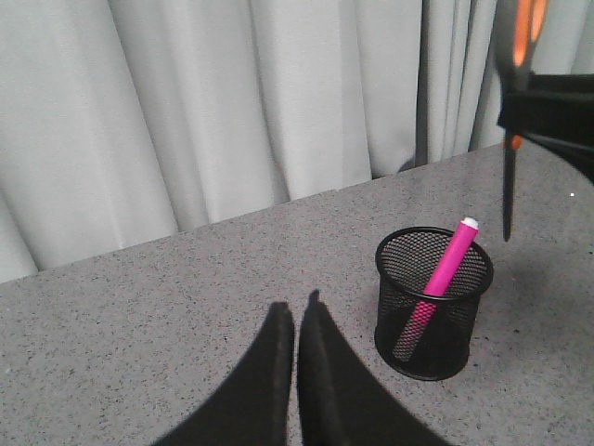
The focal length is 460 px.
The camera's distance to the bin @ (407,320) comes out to 36 cm.
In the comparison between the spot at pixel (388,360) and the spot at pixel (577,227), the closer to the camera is the spot at pixel (388,360).
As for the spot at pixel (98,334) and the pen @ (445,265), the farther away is the spot at pixel (98,334).
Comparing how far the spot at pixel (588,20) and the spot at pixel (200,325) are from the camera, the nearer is the spot at pixel (200,325).
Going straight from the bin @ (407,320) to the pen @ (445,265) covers 5 cm.
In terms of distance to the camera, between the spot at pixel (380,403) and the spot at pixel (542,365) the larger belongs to the spot at pixel (542,365).
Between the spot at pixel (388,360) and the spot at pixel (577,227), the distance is 32 cm.
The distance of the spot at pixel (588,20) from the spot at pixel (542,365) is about 56 cm.
